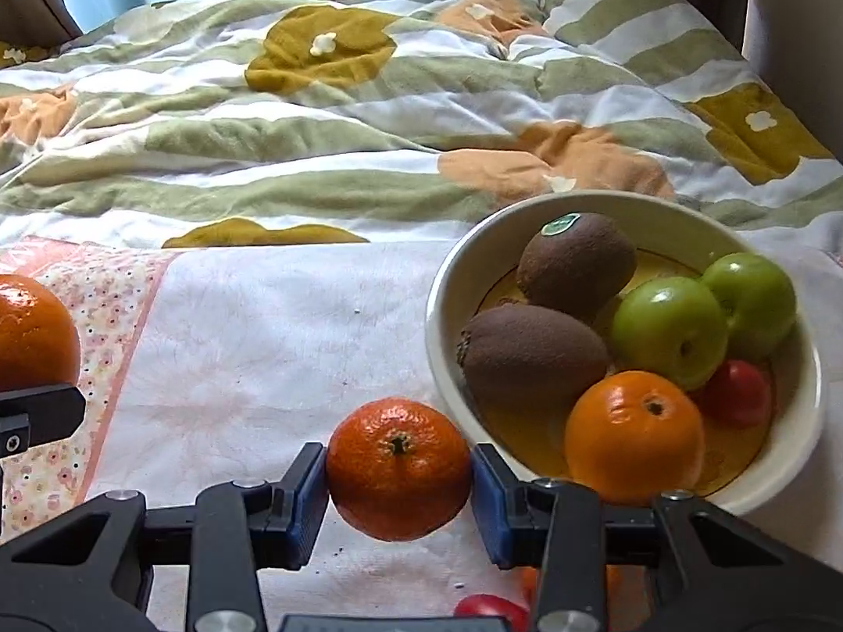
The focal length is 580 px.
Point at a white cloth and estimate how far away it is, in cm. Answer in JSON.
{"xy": [269, 354], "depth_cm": 30.2}
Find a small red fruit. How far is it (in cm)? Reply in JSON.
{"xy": [737, 394], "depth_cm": 22.9}
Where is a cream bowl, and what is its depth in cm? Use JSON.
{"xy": [800, 417], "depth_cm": 21.9}
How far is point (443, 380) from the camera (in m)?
0.241
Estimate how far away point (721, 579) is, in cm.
6.1
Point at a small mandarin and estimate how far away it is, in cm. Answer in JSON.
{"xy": [398, 468], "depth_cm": 12.6}
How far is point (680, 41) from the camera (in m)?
0.839
